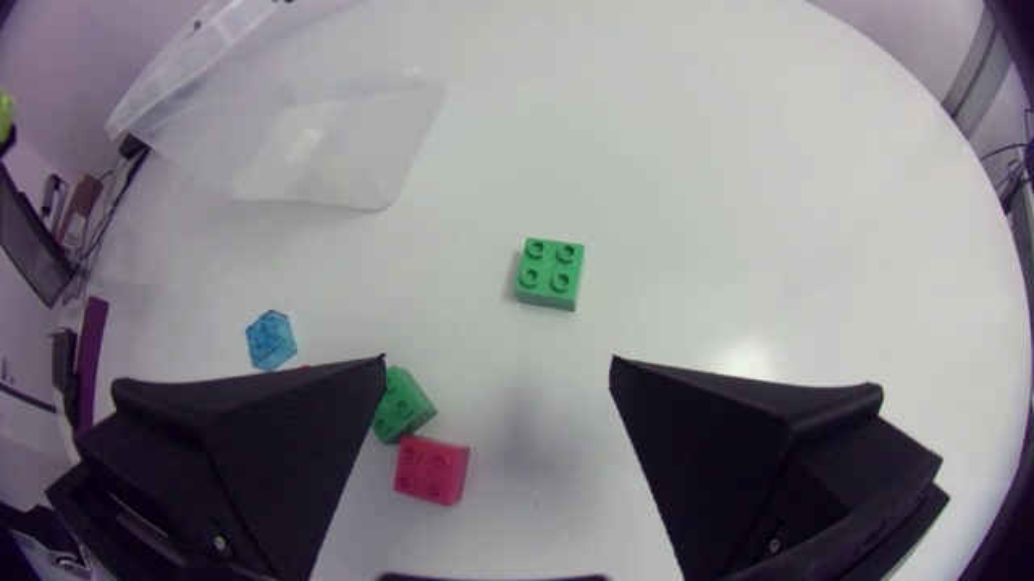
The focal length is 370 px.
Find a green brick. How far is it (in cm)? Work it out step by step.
Location: (551, 270)
Opposite edges: (542, 305), (553, 241)
Size in pixels = √((553 - 542)² + (305 - 241)²) = 65 px
Physical size ≈ 3.4 cm
Depth = focal length · physical size / size in pixels = 370 · 3.4 / 65 = 19.4 cm
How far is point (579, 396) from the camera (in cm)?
17.7
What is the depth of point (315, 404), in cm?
6.6
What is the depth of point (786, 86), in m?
0.22
